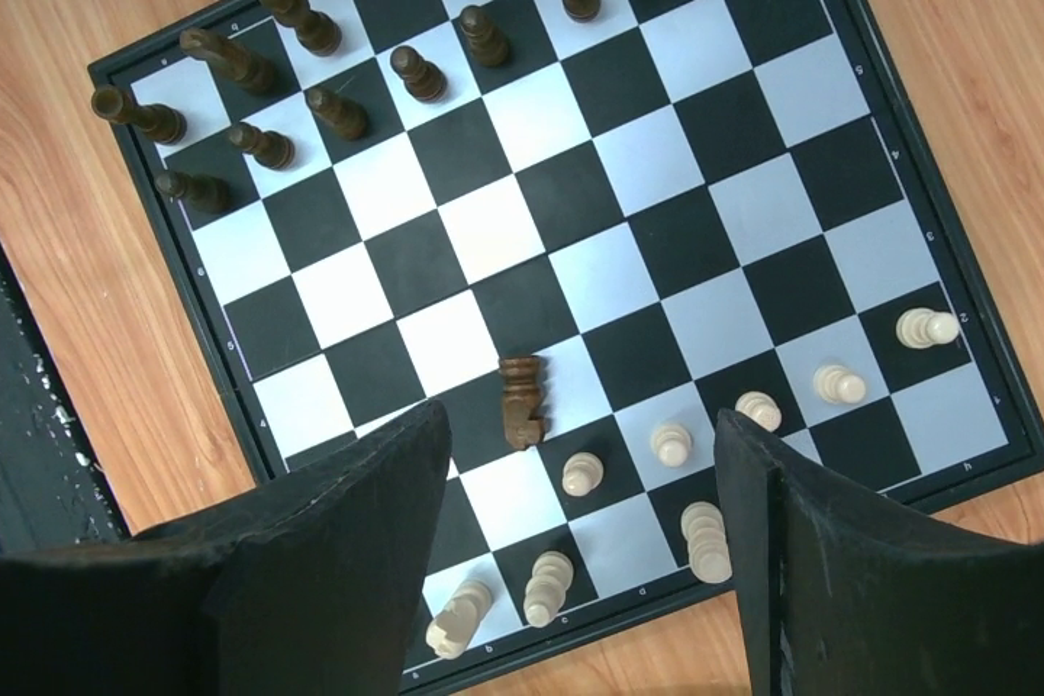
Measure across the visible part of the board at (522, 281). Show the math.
Real size ≈ 31.2 cm
Edge pixels: (226, 402), (915, 121)
Size in the image = √((915 - 226)² + (402 - 121)²) = 744 px
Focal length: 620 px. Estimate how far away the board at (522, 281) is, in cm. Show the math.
Distance from the camera = focal length × real size / size in the image = 620 × 31.2 / 744 = 26.0 cm
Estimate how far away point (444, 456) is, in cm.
14.5
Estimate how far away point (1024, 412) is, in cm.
24.5
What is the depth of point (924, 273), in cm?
24.9
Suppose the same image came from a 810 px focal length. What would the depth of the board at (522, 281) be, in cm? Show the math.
Distance from the camera = focal length × real size / size in the image = 810 × 31.2 / 744 = 34.0 cm
